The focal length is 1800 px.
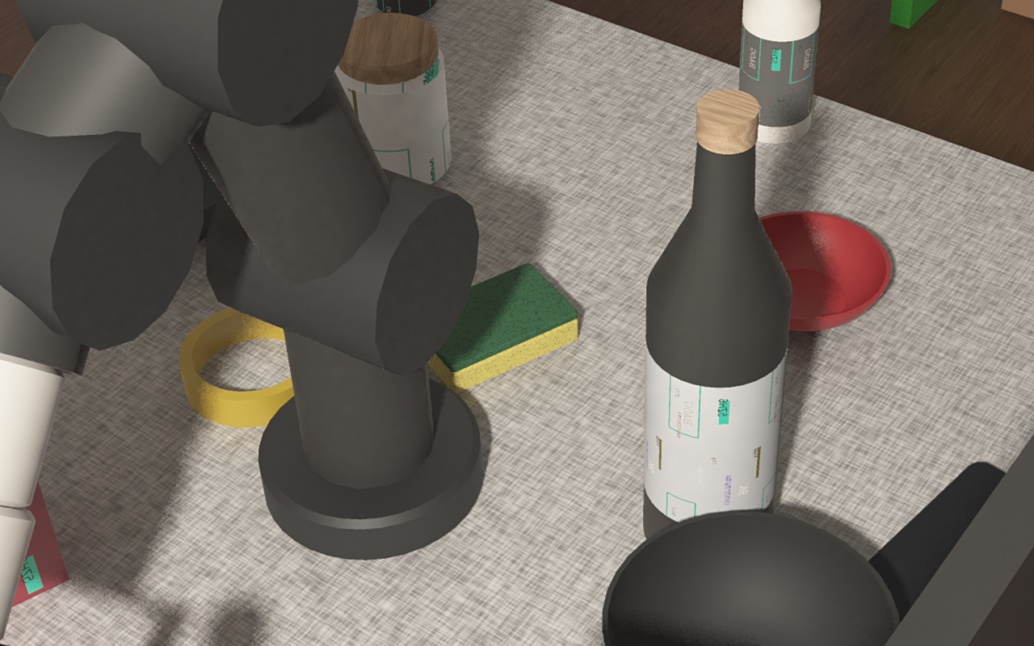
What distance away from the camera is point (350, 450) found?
1030mm

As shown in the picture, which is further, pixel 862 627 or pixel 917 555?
pixel 917 555

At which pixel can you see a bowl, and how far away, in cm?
[827, 267], 122.7 cm

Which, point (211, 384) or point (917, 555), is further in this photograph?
point (211, 384)

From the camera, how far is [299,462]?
1.069 m

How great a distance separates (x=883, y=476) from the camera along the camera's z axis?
3.578ft

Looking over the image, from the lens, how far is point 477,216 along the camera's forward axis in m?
1.293

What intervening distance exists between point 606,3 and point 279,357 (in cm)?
205.4

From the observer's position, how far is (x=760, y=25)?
1.283 metres

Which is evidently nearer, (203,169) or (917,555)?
(917,555)

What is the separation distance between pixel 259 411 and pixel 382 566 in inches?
5.72

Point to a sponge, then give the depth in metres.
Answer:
(505, 328), 1.165 metres

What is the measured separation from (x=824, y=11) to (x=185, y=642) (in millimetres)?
2308

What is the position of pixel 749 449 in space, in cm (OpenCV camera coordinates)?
(12.6, 6.8, 97.4)

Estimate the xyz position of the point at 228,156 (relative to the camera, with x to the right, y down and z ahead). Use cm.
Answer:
(-13.5, -7.8, 83.9)

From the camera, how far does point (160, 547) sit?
3.510 ft

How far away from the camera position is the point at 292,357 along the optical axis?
3.300 feet

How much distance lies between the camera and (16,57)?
3.078 metres

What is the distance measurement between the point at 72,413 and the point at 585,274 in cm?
35.5
